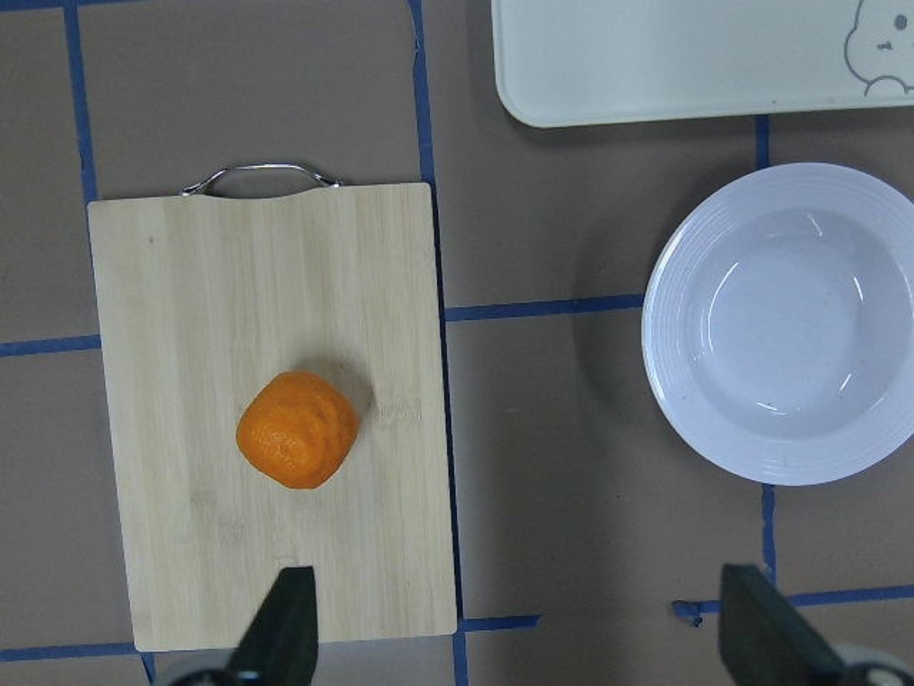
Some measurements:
The depth at the orange at <297, 428> is 428 millimetres.
The orange at <297, 428> is approximately 71 millimetres in width.
